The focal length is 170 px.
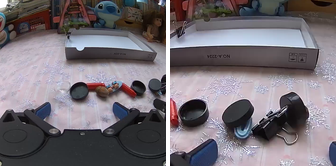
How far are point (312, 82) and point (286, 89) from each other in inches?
1.61

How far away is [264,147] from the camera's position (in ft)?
0.497

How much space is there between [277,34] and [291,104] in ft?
0.933

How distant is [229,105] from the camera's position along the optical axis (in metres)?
0.202

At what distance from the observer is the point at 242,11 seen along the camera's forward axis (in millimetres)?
487

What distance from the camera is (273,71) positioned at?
264 mm

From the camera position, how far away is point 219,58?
0.903 feet

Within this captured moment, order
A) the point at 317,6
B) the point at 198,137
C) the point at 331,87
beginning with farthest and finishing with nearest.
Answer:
the point at 317,6 > the point at 331,87 > the point at 198,137

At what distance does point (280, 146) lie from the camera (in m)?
0.152

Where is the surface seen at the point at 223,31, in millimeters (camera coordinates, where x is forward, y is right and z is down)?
(457, -82, -140)

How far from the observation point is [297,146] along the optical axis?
0.150m

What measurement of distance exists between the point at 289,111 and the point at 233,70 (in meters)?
0.133

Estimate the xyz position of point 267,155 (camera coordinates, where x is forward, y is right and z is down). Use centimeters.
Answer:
(14.4, 1.2, 6.3)

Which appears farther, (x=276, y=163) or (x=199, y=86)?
(x=199, y=86)

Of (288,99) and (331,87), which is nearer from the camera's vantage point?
(288,99)

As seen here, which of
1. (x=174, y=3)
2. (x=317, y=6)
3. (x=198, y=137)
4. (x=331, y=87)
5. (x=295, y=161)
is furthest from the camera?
(x=174, y=3)

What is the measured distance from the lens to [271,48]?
0.255m

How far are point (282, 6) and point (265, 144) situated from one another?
44.8cm

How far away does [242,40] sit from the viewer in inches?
15.03

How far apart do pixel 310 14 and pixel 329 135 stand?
494mm

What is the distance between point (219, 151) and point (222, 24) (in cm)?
39.3

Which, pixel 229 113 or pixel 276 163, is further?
pixel 229 113

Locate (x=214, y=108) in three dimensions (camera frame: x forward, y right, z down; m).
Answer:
(0.199, -0.045, 0.028)
